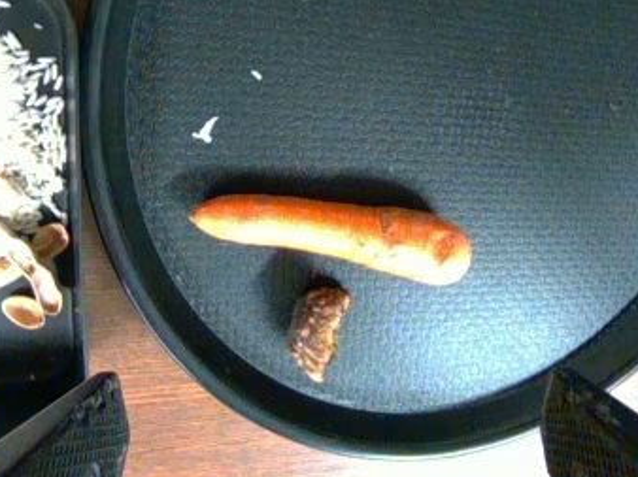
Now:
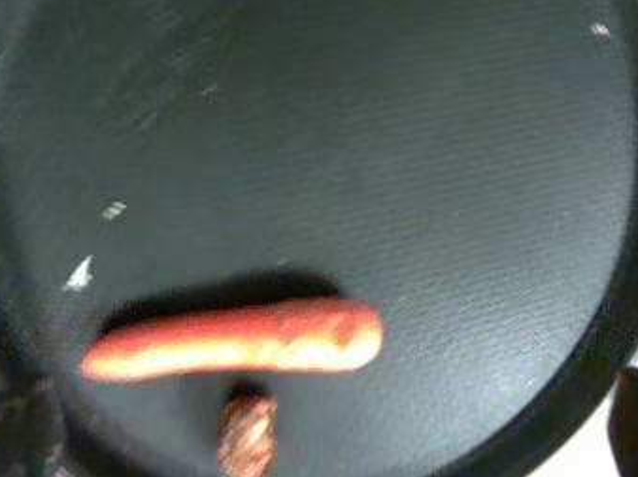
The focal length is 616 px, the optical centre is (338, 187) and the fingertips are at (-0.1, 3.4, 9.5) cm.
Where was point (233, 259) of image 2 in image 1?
[351, 154]
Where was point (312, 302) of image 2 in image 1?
[416, 214]
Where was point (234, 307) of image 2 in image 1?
[343, 201]
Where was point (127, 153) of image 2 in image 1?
[285, 20]
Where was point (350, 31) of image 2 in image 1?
out of view
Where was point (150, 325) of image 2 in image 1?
[264, 197]
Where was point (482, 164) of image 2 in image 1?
[591, 126]
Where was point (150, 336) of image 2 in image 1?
[263, 208]
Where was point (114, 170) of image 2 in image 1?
[268, 33]
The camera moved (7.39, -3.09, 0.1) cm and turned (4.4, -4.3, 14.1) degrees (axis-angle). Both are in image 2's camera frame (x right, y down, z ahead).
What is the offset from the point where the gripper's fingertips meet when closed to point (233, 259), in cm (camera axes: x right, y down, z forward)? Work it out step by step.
In image 1: (351, 154)
Lens distortion: small
Corrected for the turn = (351, 154) rotated by (-4.4, 4.3, -14.1) degrees = (394, 193)
Shift in x = 394 - 233 = 161 px
Pixels from centre = 394 - 338 = 56 px
Depth = (focal length * move right - pixels from centre * move ahead) / shift = (616 * 7.39 - 56 * 0.1) / 161 = (4552.24 - 5.6) / 161 = 4546.64 / 161 = 28.2 cm
Right of the camera = (x - centre x) * depth / focal length = (233 - 338) * 28.2 / 616 = -4.8 cm
Down from the camera = (y - centre y) * depth / focal length = (259 - 187) * 28.2 / 616 = 3.3 cm
Offset = (right, down, depth) - fingertips = (-4.8, 3.3, 28.2) - (-0.1, 3.4, 9.5) = (-4.7, -0.1, 18.7) cm
If I closed now, would that point be between the fingertips? no
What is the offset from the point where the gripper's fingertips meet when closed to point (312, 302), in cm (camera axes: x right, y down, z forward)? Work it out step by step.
In image 1: (416, 214)
Lens distortion: small
Corrected for the turn = (416, 214) rotated by (-4.4, 4.3, -14.1) degrees = (474, 236)
Shift in x = 474 - 312 = 162 px
Pixels from centre = 474 - 338 = 136 px
Depth = (focal length * move right - pixels from centre * move ahead) / shift = (616 * 7.39 - 136 * 0.1) / 162 = (4552.24 - 13.6) / 162 = 4538.64 / 162 = 28.0 cm
Right of the camera = (x - centre x) * depth / focal length = (312 - 338) * 28.0 / 616 = -1.2 cm
Down from the camera = (y - centre y) * depth / focal length = (302 - 187) * 28.0 / 616 = 5.2 cm
Offset = (right, down, depth) - fingertips = (-1.2, 5.2, 28.0) - (-0.1, 3.4, 9.5) = (-1.1, 1.8, 18.5) cm
If I closed now, would that point be between the fingertips? no
